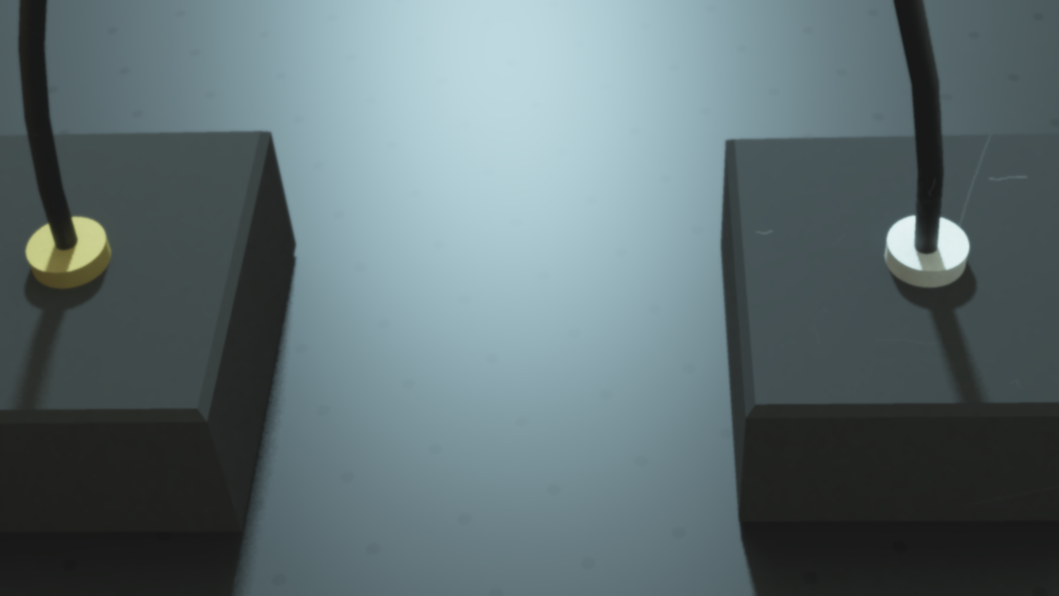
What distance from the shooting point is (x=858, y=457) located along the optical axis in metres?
0.34

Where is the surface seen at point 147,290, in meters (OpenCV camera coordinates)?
(-0.084, -0.002, 0.355)

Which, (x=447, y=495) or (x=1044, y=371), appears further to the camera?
(x=447, y=495)

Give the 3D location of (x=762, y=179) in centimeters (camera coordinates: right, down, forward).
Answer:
(5.4, -2.8, 37.4)

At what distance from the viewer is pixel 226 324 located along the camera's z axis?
34.9 cm

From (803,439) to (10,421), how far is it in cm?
16.4

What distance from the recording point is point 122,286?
1.170 ft

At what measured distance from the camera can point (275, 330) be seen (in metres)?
0.40

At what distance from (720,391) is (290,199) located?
132mm

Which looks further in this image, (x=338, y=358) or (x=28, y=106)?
(x=338, y=358)

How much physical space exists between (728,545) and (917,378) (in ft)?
0.19

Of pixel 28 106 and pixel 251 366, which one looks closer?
pixel 28 106

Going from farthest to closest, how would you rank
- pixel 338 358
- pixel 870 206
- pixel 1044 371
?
pixel 338 358, pixel 870 206, pixel 1044 371

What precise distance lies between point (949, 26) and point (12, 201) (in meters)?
0.27

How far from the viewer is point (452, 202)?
0.43 metres

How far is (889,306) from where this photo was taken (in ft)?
1.13

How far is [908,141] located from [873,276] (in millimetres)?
46

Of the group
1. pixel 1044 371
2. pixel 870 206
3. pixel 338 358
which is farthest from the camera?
pixel 338 358

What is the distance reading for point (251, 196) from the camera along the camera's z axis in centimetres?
37.6

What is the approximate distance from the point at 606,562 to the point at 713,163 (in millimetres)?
132

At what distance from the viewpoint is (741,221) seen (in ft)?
1.20

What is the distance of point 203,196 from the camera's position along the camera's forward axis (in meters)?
0.38

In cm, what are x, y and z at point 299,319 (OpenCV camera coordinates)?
(-5.8, 0.5, 40.6)
